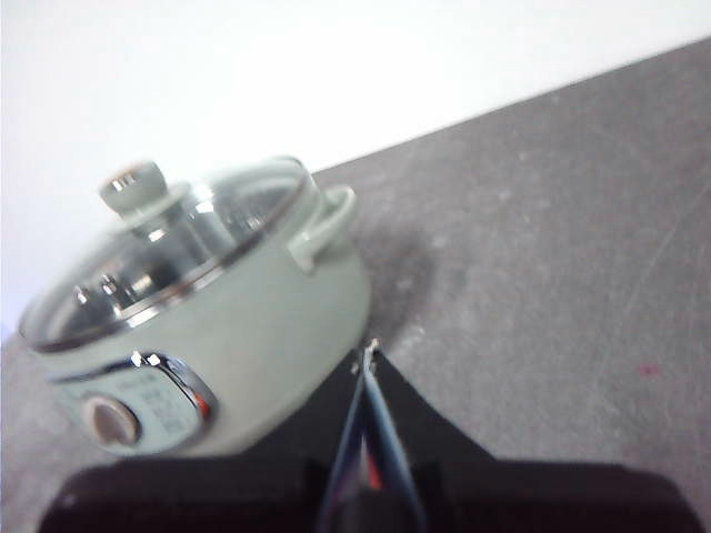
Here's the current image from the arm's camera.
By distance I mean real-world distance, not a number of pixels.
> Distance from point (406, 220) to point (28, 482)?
Around 44.6 centimeters
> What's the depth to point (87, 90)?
Around 89.7 centimeters
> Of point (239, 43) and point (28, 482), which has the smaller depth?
Point (28, 482)
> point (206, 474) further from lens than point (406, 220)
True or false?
False
